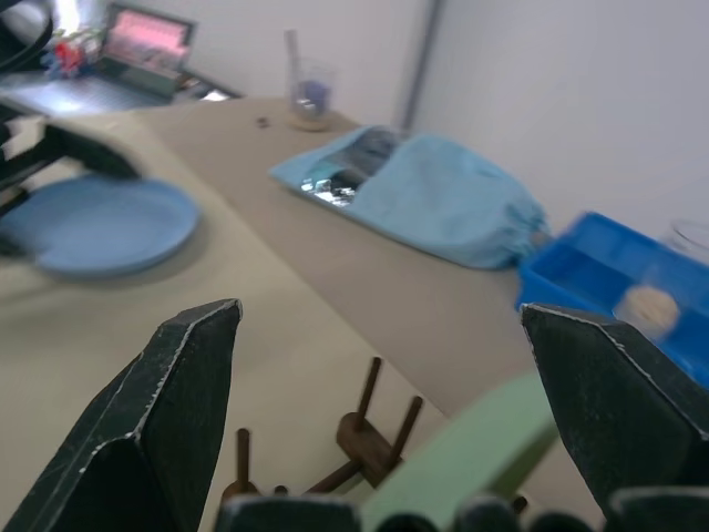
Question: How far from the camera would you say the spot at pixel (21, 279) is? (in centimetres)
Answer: 41.0cm

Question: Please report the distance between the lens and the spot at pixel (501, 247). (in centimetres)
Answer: 54.3cm

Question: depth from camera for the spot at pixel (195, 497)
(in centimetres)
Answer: 7.1cm

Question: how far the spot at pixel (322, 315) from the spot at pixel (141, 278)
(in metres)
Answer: 0.186m

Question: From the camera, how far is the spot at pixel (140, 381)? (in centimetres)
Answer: 6.5cm

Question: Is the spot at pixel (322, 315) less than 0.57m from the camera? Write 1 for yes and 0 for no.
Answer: 1

